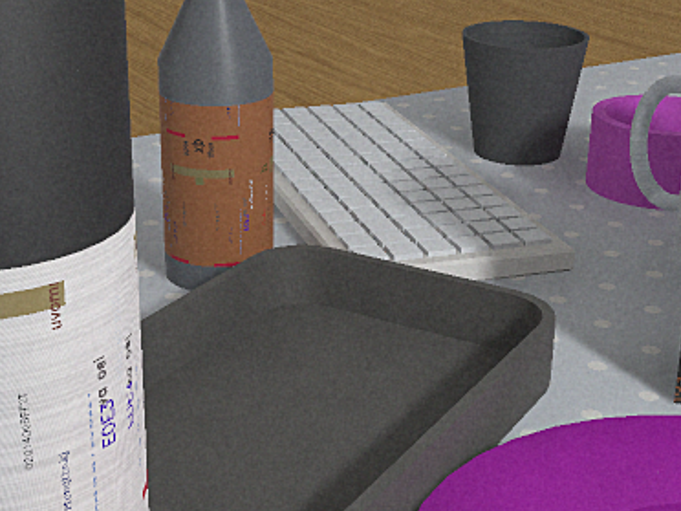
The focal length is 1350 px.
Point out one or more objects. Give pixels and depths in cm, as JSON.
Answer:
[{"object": "tray", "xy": [323, 413], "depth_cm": 57.8}, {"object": "bottle", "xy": [215, 127], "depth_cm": 66.7}]

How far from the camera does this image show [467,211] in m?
0.772

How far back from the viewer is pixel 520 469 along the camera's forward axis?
1.704 feet

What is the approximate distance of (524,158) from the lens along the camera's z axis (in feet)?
2.961

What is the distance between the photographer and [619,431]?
54.6 cm

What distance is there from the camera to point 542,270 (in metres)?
0.730

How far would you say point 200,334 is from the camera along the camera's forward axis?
0.626 meters

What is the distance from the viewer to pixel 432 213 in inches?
30.39

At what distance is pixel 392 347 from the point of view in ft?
2.097
